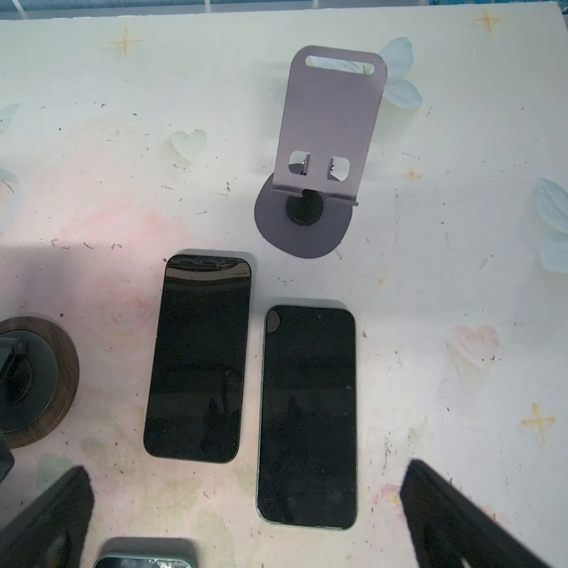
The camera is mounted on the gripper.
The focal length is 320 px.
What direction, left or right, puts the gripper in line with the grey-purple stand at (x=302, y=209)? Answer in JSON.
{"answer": "right"}
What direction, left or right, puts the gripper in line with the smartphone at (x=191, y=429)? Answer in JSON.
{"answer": "left"}
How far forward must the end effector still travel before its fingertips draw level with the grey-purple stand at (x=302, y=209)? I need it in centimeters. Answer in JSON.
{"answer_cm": 22.2}
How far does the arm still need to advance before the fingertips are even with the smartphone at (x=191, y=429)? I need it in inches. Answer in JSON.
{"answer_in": 4.3}
